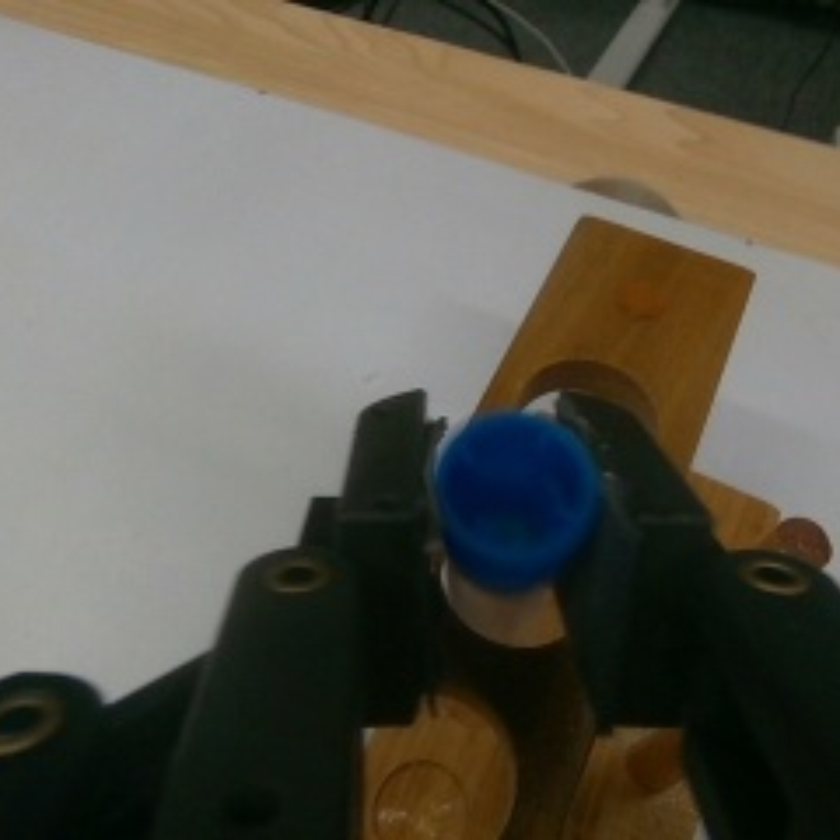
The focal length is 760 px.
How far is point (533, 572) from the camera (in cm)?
8.5
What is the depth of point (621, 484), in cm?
8.1
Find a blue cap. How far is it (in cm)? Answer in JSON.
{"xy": [516, 467], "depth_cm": 8.5}
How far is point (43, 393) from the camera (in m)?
0.230
